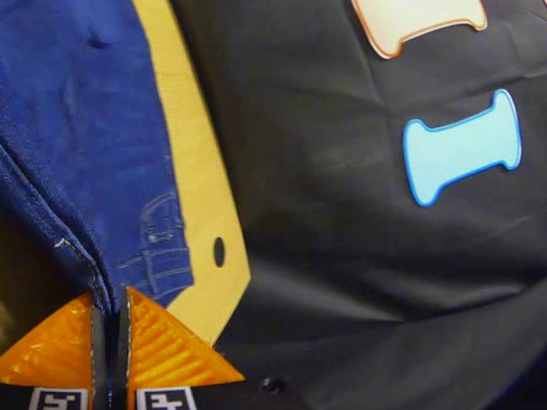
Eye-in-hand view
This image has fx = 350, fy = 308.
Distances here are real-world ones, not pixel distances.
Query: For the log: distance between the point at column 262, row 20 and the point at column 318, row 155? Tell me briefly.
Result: About 29.1 centimetres, straight-line.
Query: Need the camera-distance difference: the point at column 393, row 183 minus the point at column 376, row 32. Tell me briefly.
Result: 9.5 centimetres more distance.
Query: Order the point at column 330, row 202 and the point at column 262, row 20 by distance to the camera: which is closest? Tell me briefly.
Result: Pretty sure it's the point at column 262, row 20.
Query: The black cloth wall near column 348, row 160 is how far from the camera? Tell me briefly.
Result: Roughly 62.5 centimetres.
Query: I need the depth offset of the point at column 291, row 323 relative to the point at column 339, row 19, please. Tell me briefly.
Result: I'd say 22.1 centimetres.
